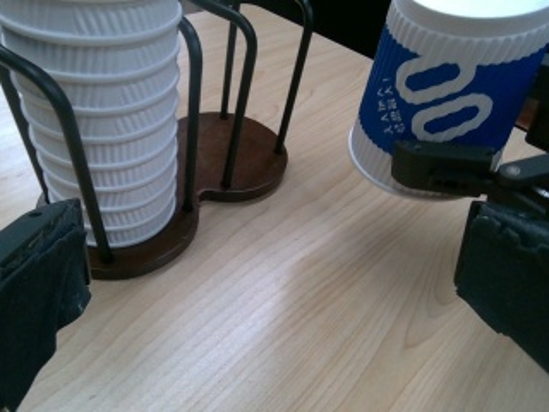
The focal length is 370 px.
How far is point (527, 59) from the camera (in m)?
0.138
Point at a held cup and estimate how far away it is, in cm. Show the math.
Position in the image: (455, 95)
Endpoints: (373, 63), (518, 109)
Size in the image = sqrt((518 - 373)^2 + (109 - 63)^2) = 152 px
True size: about 6.3 cm
Distance = focal length * true size / size in the image = 370 * 6.3 / 152 = 15.3 cm
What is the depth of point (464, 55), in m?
0.137
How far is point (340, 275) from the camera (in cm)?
24.8
